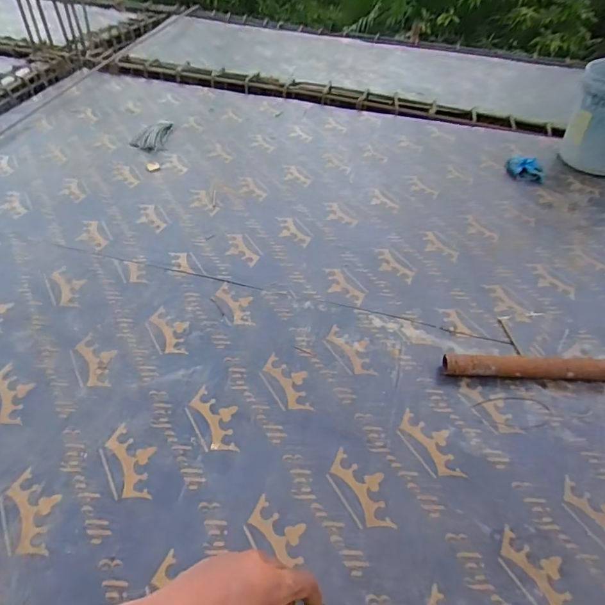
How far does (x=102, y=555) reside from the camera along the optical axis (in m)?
0.75

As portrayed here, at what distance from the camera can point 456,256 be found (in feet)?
4.18

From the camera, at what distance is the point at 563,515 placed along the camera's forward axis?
0.84m

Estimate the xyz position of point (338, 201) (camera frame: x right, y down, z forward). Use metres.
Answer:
(0.116, -0.330, 1.468)

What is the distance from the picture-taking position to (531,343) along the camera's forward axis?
42.79 inches

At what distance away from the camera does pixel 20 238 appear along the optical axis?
4.239 ft

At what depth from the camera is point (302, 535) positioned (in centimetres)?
79.0

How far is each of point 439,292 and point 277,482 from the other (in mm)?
649

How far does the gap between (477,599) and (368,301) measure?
666mm

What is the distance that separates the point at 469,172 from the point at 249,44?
1.49 metres

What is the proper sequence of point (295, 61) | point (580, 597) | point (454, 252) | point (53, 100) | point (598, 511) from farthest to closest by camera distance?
point (295, 61), point (53, 100), point (454, 252), point (598, 511), point (580, 597)

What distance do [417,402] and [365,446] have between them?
15.9 centimetres

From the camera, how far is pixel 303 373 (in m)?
1.01

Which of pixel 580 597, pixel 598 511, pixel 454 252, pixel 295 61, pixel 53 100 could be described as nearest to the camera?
pixel 580 597

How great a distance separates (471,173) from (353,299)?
0.73 metres

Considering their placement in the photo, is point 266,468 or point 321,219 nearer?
point 266,468

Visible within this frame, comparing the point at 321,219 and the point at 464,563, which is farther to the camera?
the point at 321,219

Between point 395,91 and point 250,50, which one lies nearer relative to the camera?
point 395,91

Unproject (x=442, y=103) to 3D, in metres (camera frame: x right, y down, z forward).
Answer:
(0.585, -0.831, 1.877)

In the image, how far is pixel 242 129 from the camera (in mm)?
1796

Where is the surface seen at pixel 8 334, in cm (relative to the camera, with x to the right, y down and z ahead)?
(-69.4, 7.6, 106.2)

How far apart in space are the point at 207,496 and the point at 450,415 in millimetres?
520

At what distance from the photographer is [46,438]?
88.7 centimetres
